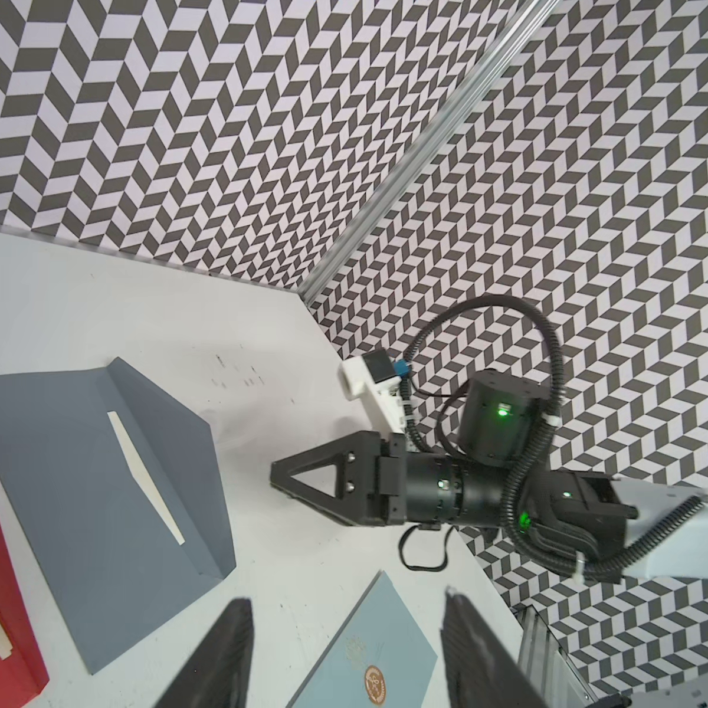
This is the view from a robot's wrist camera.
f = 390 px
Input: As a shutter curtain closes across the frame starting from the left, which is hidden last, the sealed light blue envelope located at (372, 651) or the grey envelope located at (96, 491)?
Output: the sealed light blue envelope
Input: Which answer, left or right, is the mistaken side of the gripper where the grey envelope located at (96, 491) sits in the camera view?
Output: right
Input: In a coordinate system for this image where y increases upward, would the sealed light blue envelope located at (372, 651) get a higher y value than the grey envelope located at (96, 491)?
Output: no
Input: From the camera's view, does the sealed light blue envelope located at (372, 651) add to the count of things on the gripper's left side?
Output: no
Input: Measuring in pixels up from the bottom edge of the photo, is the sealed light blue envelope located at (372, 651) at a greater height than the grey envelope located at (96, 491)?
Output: no
